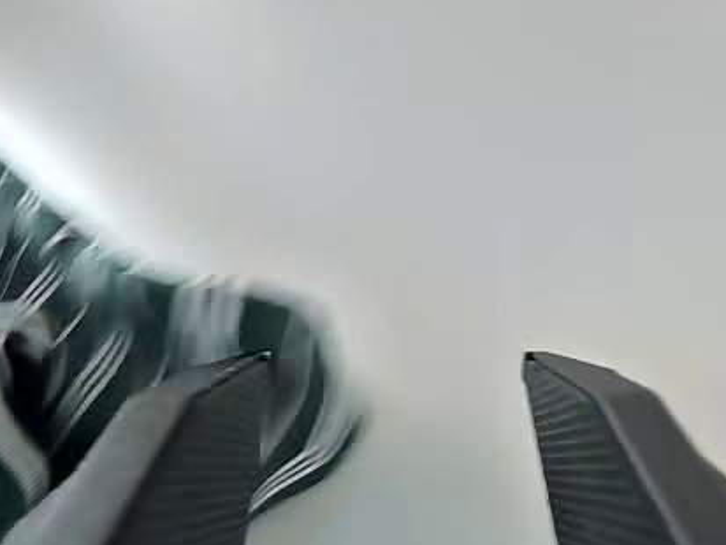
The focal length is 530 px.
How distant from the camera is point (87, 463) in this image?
6.2 cm

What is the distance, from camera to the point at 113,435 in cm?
6.6

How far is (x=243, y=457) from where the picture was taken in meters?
0.084

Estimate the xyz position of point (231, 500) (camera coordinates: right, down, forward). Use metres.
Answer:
(-0.020, 0.034, 0.079)

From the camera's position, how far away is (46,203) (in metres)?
0.231

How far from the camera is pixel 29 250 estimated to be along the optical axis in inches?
8.33

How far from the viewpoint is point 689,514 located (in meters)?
0.051

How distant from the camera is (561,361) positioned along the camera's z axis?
86mm

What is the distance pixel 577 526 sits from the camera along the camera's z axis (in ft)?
0.234

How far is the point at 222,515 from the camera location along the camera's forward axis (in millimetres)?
76
